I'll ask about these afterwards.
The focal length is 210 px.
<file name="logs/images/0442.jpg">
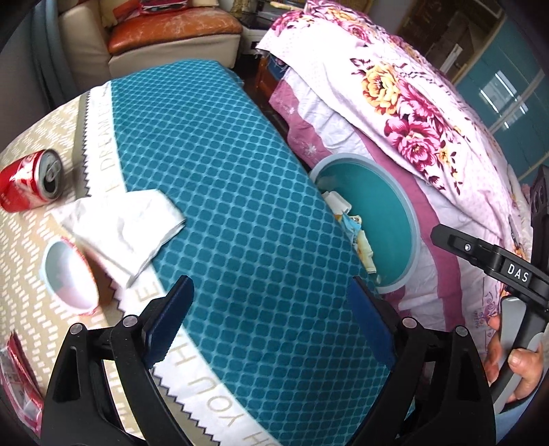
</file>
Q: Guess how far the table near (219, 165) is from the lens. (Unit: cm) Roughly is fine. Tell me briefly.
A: I'd say 20 cm.
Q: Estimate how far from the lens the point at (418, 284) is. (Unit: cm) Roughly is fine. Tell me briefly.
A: That's 40 cm.
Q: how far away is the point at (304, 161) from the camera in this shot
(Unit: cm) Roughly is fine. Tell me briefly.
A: 68 cm, roughly.
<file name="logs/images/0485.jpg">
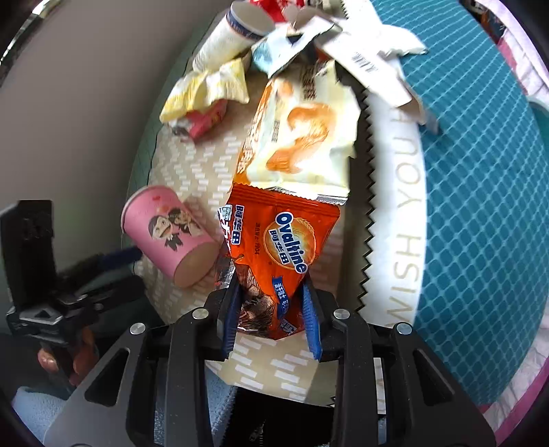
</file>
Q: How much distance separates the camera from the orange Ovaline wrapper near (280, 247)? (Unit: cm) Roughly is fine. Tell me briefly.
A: 10 cm, roughly.
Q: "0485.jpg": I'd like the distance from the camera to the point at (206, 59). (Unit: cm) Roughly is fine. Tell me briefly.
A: 18 cm or so.
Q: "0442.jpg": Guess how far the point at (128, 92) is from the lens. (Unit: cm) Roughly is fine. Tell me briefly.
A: Maybe 22 cm.
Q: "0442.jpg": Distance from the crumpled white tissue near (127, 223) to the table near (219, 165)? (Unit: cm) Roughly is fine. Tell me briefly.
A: I get 11 cm.
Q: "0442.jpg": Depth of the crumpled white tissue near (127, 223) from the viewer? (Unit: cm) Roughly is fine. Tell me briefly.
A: The depth is 15 cm.
